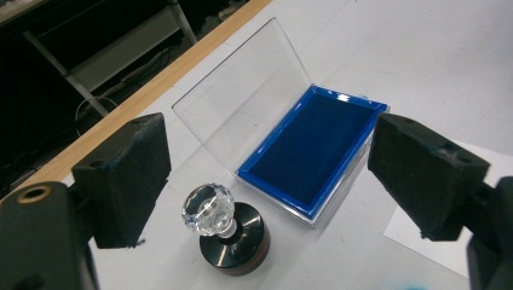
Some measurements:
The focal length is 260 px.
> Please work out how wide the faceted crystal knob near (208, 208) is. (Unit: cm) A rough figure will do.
about 3 centimetres
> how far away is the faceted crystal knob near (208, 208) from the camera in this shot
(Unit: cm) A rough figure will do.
about 16 centimetres
